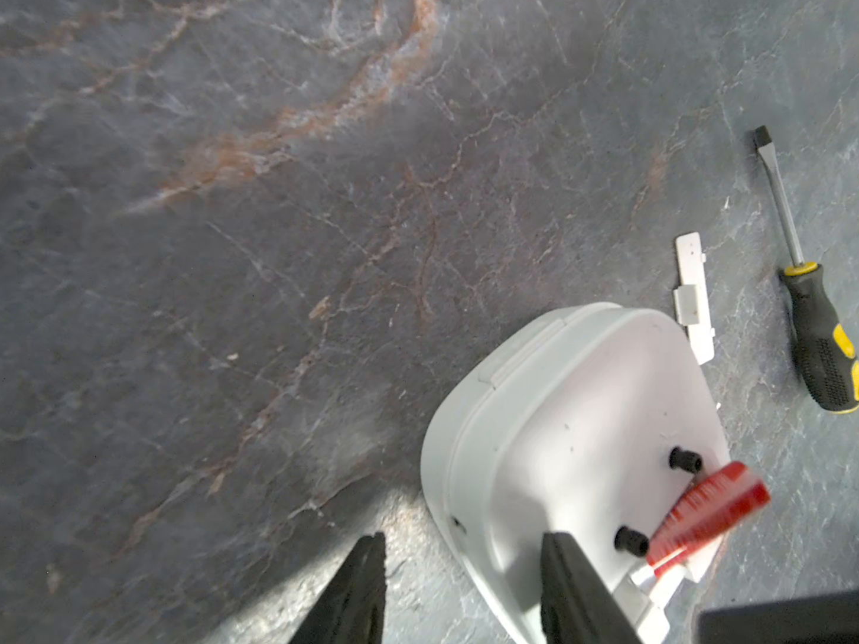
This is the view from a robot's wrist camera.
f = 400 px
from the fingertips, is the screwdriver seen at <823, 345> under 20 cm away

No

